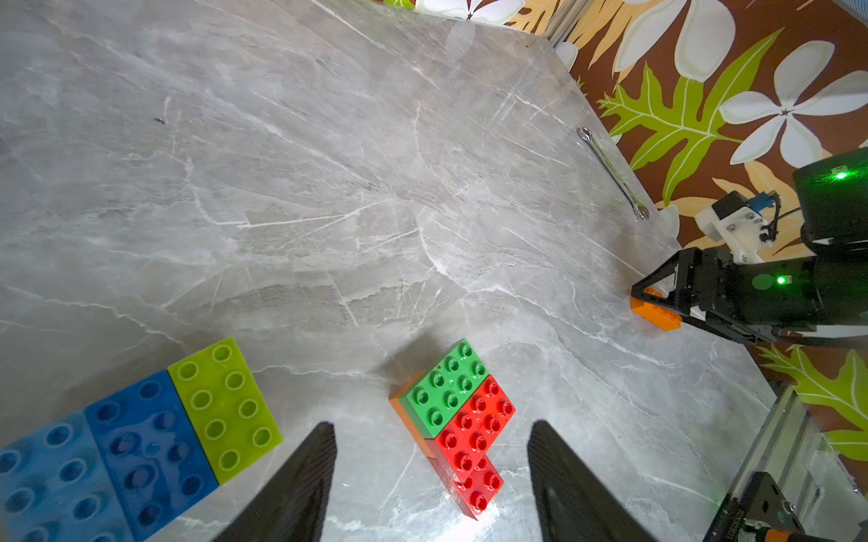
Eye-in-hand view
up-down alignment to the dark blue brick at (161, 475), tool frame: 6 centimeters down
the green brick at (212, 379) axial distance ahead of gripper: 6 centimeters
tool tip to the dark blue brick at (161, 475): 14 centimeters
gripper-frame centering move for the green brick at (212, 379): 12 centimeters to the left, then 4 centimeters down
